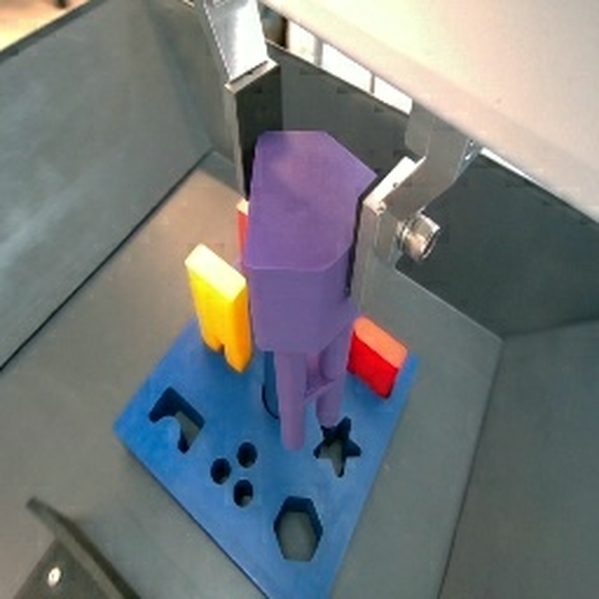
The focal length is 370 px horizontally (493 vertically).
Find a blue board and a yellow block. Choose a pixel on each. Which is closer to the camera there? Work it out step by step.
Blue board: pixel (223, 459), depth ~ 34.7 cm
Yellow block: pixel (218, 291), depth ~ 30.7 cm
Comparison: 30.7 < 34.7
Closer: yellow block
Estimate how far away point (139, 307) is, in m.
0.47
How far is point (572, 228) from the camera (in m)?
0.38
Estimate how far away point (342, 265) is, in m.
0.12
